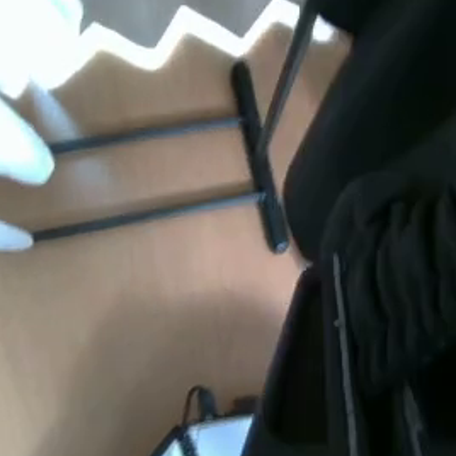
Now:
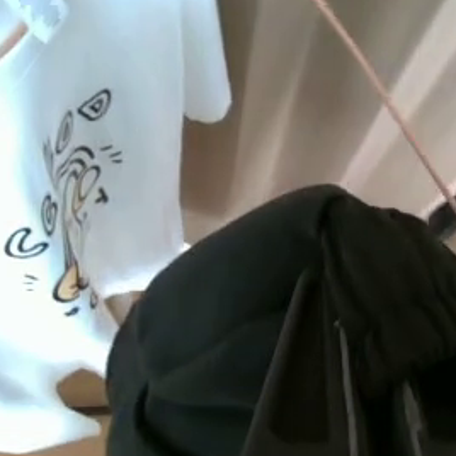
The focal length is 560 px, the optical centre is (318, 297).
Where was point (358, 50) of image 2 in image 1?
out of view
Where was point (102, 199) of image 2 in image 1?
out of view
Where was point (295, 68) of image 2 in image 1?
out of view
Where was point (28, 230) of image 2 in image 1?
out of view
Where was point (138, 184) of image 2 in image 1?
out of view
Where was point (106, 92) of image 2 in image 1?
out of view
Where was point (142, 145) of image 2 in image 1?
out of view
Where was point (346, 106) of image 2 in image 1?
out of view
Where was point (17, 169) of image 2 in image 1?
out of view
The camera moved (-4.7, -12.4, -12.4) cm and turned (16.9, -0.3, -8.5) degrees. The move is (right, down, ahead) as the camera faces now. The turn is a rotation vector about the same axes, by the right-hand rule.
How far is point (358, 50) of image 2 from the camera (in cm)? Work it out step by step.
Match in image 1: out of view, so can't triangulate
Depth ≈ 69.6 cm
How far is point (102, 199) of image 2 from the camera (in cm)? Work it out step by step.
Match in image 1: out of view, so can't triangulate
Depth ≈ 62.8 cm
